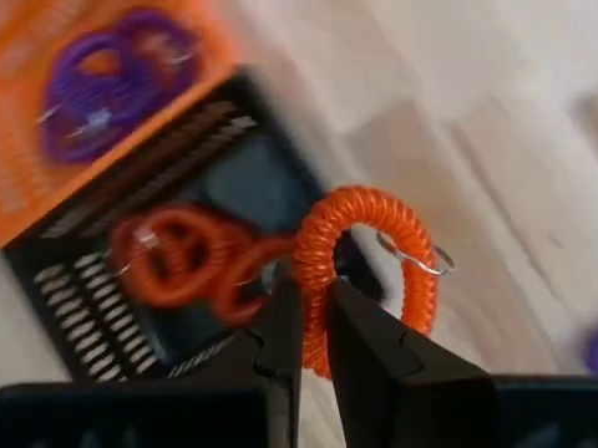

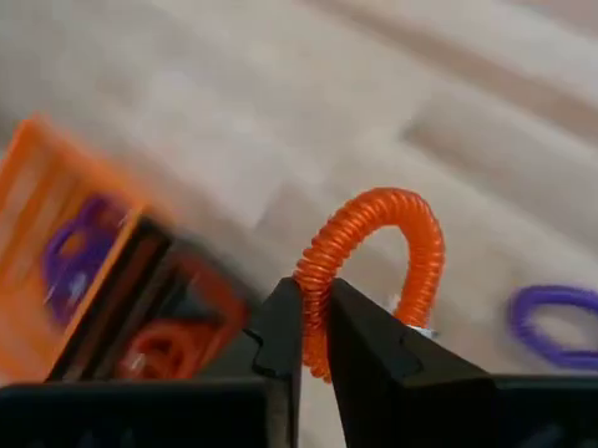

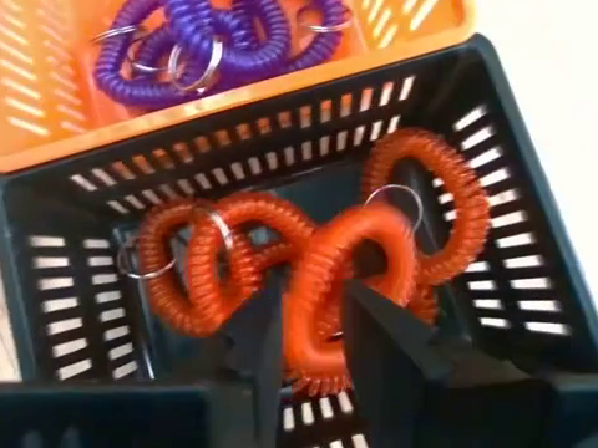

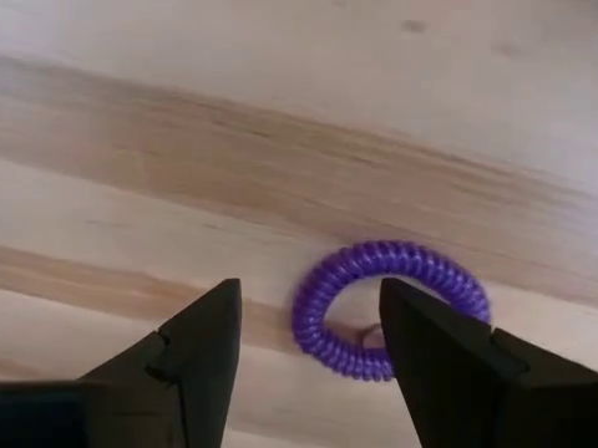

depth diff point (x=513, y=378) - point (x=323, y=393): -8.4cm
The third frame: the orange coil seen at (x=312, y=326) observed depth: 13.4cm
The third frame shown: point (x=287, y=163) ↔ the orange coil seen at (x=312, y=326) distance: 6.3cm
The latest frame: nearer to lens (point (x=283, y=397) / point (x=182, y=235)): point (x=182, y=235)
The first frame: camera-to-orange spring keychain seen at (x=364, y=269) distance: 17.0cm
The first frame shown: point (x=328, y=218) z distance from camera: 10.5cm
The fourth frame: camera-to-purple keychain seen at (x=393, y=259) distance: 11.3cm
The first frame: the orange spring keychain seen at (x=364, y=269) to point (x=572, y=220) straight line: 9.9cm
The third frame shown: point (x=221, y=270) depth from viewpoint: 14.6cm
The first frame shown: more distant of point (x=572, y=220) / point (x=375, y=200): point (x=572, y=220)
